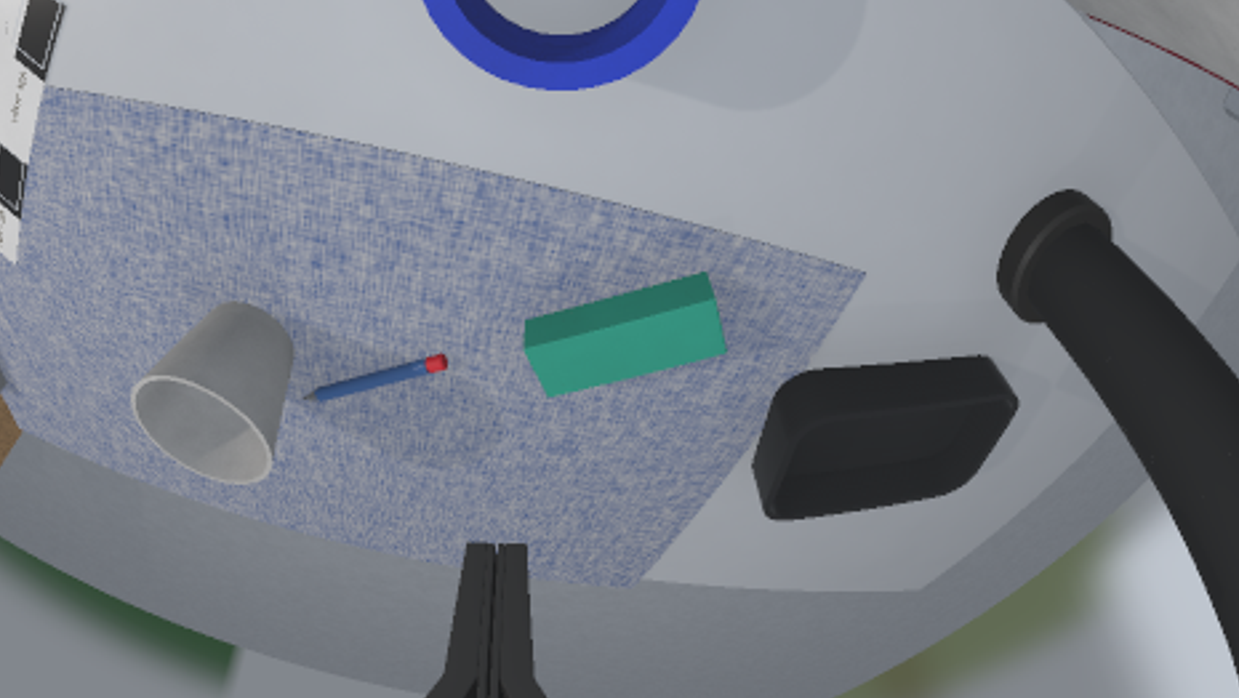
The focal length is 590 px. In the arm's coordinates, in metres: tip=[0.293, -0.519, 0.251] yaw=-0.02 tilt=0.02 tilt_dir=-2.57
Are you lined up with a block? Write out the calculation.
Block: at (624, 337)
Spot straight below the gripper: (533, 185)
Error right in the image ≈ 0.045 m
Error up in the image ≈ -0.069 m
Image right, in the arm's axes = (cos(yaw), sin(yaw)) = (cos(-0.02), sin(-0.02)) = (1.000, -0.020)
Image up, in the arm's axes = (-sin(yaw), cos(yaw)) = (0.020, 1.000)
Move = error right * image right + error up * image up = 0.045 * (1.000, -0.020) + (-0.069) * (0.020, 1.000) = (0.044, -0.070) m
New position = tip + move = (0.293, -0.519) + (0.044, -0.070) = (0.337, -0.589) m
Length of the move = sqrt(0.044^2 + (-0.070)^2) = 0.083 m
Lined up (within 0.02 m)? 0.083 >= 0.02, so no
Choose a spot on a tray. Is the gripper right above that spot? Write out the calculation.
Tray: at (880, 446)
Spot straight below the gripper: (533, 185)
Error right in the image ≈ 0.254 m
Error up in the image ≈ -0.196 m
Image right, in the arm's axes = (cos(yaw), sin(yaw)) = (cos(-0.02), sin(-0.02)) = (1.000, -0.020)
Image up, in the arm's axes = (-sin(yaw), cos(yaw)) = (0.020, 1.000)
Move = error right * image right + error up * image up = 0.254 * (1.000, -0.020) + (-0.196) * (0.020, 1.000) = (0.250, -0.201) m
New position = tip + move = (0.293, -0.519) + (0.250, -0.201) = (0.543, -0.720) m
Length of the move = sqrt(0.250^2 + (-0.201)^2) = 0.321 m
Lined up (within 0.02 m)? 0.321 >= 0.02, so no
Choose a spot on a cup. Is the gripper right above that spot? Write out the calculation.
Cup: at (238, 374)
Spot straight below the gripper: (533, 185)
Error right in the image ≈ -0.149 m
Error up in the image ≈ -0.076 m
Image right, in the arm's axes = (cos(yaw), sin(yaw)) = (cos(-0.02), sin(-0.02)) = (1.000, -0.020)
Image up, in the arm's axes = (-sin(yaw), cos(yaw)) = (0.020, 1.000)
Move = error right * image right + error up * image up = -0.149 * (1.000, -0.020) + (-0.076) * (0.020, 1.000) = (-0.151, -0.073) m
New position = tip + move = (0.293, -0.519) + (-0.151, -0.073) = (0.142, -0.592) m
Length of the move = sqrt((-0.151)^2 + (-0.073)^2) = 0.168 m
Lined up (within 0.02 m)? 0.168 >= 0.02, so no
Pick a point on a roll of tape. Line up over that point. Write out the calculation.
Roll of tape: at (560, 51)
Spot straight below the gripper: (533, 185)
Error right in the image ≈ 0.011 m
Error up in the image ≈ 0.070 m
Image right, in the arm's axes = (cos(yaw), sin(yaw)) = (cos(-0.02), sin(-0.02)) = (1.000, -0.020)
Image up, in the arm's axes = (-sin(yaw), cos(yaw)) = (0.020, 1.000)
Move = error right * image right + error up * image up = 0.011 * (1.000, -0.020) + 0.070 * (0.020, 1.000) = (0.012, 0.070) m
New position = tip + move = (0.293, -0.519) + (0.012, 0.070) = (0.305, -0.449) m
Length of the move = sqrt(0.012^2 + 0.070^2) = 0.071 m
Lined up already (within 0.02 m)? 0.071 >= 0.02, so no
